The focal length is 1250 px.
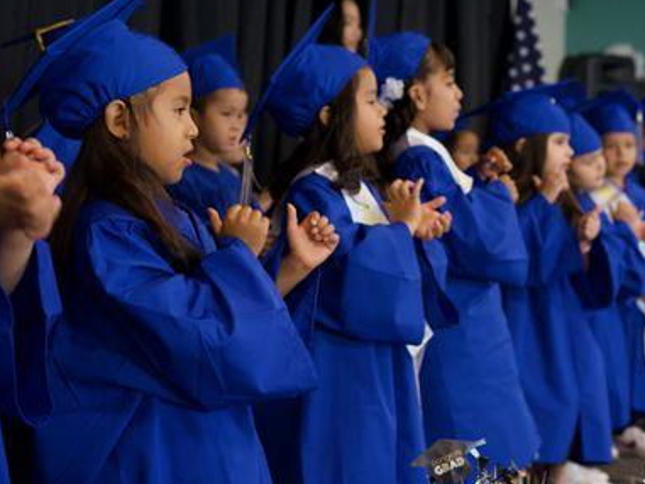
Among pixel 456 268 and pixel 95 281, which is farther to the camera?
pixel 456 268

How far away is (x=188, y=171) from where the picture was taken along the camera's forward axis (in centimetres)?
350

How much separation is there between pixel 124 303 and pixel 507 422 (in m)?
1.51

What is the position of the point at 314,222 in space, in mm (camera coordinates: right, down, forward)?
(-16, -36, 2307)

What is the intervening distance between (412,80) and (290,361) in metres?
1.60

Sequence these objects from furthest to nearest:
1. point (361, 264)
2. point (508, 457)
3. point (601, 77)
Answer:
1. point (601, 77)
2. point (508, 457)
3. point (361, 264)

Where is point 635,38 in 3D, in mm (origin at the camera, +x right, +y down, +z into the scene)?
(2372, -1545, 9420)

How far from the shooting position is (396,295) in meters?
2.62

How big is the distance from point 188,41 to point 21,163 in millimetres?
2753

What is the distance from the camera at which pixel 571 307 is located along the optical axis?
378 cm

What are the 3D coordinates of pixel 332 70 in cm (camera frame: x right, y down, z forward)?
(2, -38, 278)

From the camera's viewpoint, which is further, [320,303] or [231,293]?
[320,303]

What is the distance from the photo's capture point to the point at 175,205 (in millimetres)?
2131

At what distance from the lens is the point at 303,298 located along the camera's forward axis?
2.60 metres

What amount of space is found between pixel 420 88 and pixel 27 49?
44.1 inches

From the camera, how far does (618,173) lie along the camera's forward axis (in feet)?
15.4

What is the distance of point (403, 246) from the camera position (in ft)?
8.71

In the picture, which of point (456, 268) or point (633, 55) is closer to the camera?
point (456, 268)

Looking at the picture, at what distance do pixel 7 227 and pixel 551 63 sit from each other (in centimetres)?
793

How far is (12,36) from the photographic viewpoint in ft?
11.3

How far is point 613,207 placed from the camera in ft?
14.1

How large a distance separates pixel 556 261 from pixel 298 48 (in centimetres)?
130

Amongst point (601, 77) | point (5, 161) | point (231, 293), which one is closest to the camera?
point (5, 161)
